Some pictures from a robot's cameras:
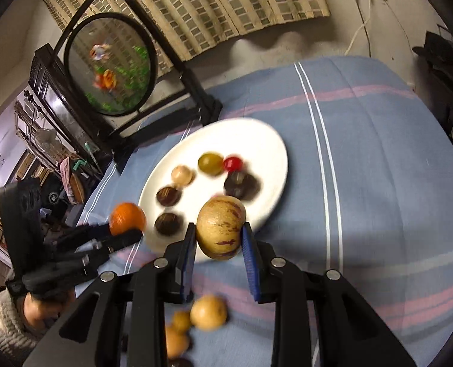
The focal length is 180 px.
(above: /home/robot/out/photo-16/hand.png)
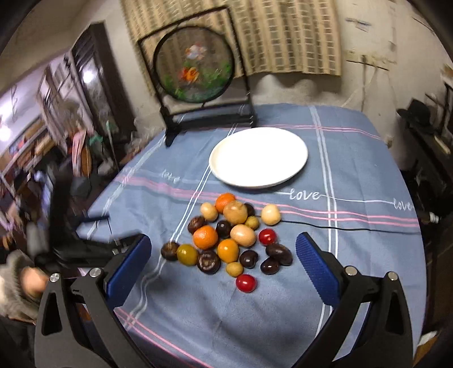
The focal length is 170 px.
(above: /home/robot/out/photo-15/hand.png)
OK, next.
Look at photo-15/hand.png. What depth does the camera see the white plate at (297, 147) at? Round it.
Estimated at 43 cm.
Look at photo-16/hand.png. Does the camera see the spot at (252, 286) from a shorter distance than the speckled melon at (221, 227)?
yep
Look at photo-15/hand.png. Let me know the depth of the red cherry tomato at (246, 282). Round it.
Roughly 23 cm from the viewpoint.
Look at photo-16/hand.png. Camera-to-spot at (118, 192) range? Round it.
About 44 cm.
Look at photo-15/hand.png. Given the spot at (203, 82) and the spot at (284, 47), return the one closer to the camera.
The nearer one is the spot at (203, 82).
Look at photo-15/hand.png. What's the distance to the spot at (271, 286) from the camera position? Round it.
Around 23 cm.
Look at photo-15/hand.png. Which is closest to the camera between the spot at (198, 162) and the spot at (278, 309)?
The spot at (278, 309) is in front.
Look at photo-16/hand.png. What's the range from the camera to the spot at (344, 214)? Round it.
I'd say 16 cm.
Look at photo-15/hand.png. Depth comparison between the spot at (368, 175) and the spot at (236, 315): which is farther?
The spot at (368, 175) lies farther out.
